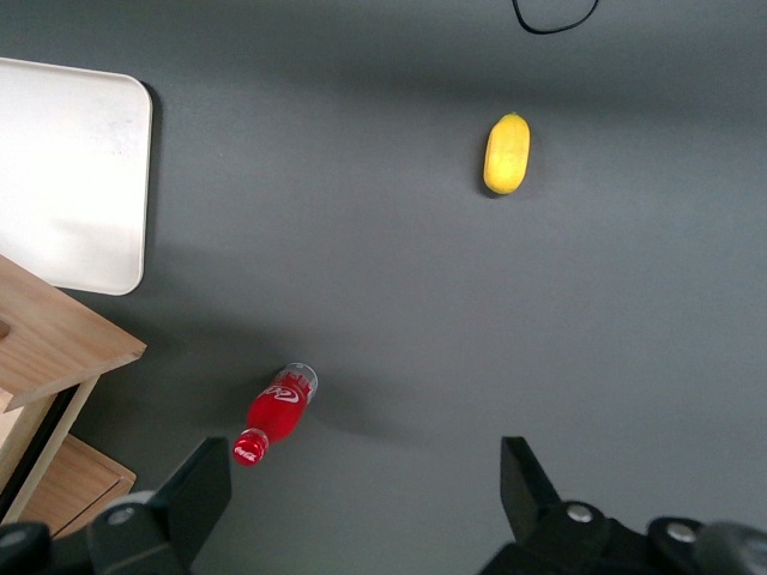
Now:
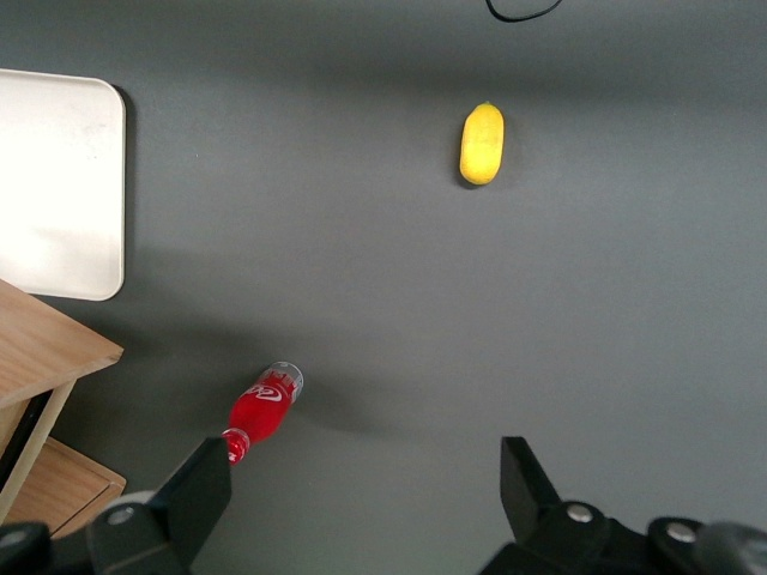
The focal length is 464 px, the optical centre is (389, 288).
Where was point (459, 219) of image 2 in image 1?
[480, 228]
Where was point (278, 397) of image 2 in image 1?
[295, 398]
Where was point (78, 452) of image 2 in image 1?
[89, 445]
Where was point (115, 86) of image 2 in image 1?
[144, 83]
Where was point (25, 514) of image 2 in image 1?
[39, 507]
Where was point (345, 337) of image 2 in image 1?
[362, 340]
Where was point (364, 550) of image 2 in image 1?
[371, 554]
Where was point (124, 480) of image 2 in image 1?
[134, 477]
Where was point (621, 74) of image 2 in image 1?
[646, 90]
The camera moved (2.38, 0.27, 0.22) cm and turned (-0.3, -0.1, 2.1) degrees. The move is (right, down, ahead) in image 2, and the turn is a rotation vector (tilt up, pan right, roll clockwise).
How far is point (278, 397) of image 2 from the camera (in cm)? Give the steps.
Same point in image 1: (295, 398)
Lens distortion: small
Corrected for the turn = (295, 398) rotated by (0.3, 0.1, -2.1) degrees = (300, 399)
Disparity in x = 300 - 278 = 22 px
Pixels from centre = 300 - 389 = -89 px
Depth = (focal length · move right - pixels from centre · move ahead) / disparity = (464 · 2.38 - (-89) · 0.22) / 22 = (1104.32 - (-19.58)) / 22 = 1123.9 / 22 = 51.1 cm
